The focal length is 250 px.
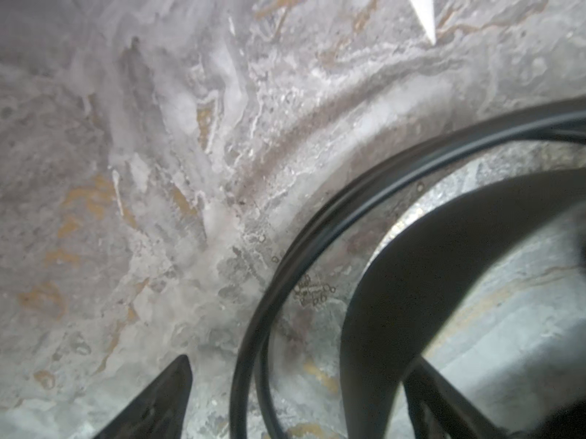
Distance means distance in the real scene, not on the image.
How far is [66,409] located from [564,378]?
23.5cm

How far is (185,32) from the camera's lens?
0.265ft

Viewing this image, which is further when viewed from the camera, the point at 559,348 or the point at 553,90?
the point at 559,348

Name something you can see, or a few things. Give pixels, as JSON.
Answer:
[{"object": "thin hoops", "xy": [295, 258]}, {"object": "wide strap", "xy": [390, 284]}]

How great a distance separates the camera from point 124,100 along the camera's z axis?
0.083 meters

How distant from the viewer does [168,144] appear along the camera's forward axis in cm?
8.7

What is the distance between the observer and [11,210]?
87mm

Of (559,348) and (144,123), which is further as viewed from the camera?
(559,348)

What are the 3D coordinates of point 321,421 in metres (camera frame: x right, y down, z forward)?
(0.014, 0.090, 0.115)

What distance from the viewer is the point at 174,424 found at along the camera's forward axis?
0.081 metres

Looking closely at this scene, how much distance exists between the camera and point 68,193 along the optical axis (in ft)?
0.287

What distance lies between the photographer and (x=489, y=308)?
0.109m

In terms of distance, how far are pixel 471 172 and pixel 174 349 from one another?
13.8cm

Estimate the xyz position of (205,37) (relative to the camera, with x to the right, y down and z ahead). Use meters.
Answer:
(-0.028, -0.055, 0.081)

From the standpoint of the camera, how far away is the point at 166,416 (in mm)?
76

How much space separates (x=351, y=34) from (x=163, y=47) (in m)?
0.062

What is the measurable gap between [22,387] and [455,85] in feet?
0.665

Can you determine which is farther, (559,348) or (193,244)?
(559,348)
